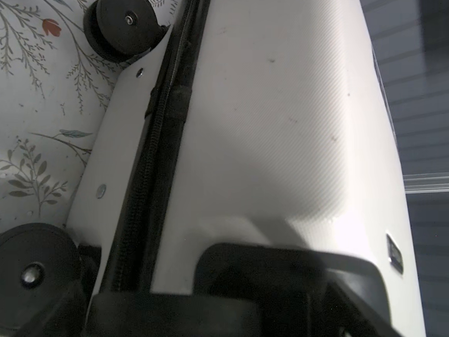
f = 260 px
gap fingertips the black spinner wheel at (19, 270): 11.9 centimeters
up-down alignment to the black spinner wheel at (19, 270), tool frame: down 3.9 centimeters
